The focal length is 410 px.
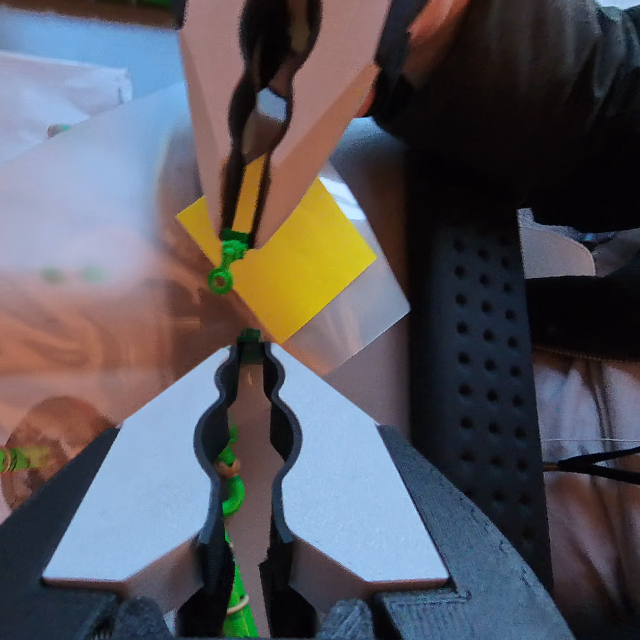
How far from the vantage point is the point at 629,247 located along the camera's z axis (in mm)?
456

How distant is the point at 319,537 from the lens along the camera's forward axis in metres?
0.066

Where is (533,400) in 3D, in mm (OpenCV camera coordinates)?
(142, 61, 308)

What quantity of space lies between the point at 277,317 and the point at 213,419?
0.112 m

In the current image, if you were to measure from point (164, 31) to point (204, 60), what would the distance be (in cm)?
20.4

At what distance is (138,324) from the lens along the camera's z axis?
20.7 centimetres

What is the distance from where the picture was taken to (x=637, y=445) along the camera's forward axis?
12.92 inches

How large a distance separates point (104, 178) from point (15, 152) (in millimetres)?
49

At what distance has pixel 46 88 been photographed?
240mm

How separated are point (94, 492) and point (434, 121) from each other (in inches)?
12.24

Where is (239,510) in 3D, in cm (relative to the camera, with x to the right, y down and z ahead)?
(-4.5, 10.5, 20.4)

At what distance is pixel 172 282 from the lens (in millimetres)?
221

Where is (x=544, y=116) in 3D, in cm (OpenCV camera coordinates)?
(13.8, -12.5, 32.2)

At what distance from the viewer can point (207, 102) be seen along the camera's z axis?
0.139 metres

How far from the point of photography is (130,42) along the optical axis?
0.920 feet

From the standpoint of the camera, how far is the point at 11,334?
173 mm
